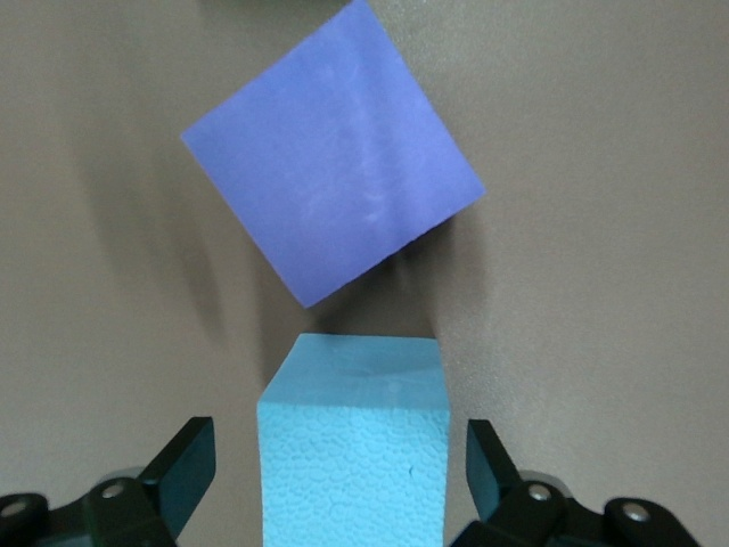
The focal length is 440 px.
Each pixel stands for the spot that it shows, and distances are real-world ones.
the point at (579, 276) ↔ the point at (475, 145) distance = 7 centimeters
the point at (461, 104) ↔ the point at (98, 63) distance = 14 centimeters
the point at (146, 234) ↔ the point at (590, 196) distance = 18 centimeters
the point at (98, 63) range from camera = 17 centimeters
